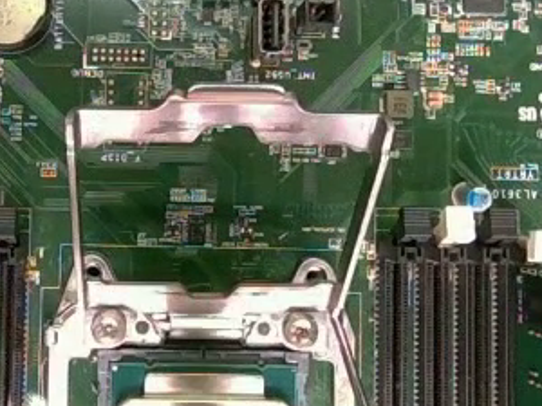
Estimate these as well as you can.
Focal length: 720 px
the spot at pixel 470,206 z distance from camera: 7.3 in.
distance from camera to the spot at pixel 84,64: 6.9 in.
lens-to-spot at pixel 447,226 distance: 6.8 in.
